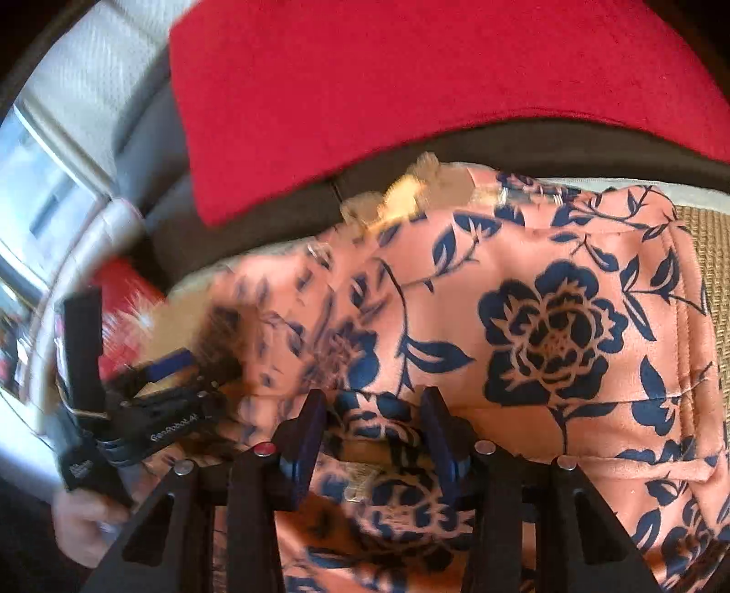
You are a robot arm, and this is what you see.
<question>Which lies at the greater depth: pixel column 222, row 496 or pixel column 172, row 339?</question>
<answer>pixel column 172, row 339</answer>
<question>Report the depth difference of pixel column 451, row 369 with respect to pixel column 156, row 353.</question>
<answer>around -28 cm</answer>
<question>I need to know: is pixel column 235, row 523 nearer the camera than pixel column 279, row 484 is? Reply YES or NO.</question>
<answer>YES</answer>
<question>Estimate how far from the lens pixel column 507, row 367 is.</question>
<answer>around 11 cm</answer>
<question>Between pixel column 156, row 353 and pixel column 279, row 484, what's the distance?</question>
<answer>around 49 cm</answer>
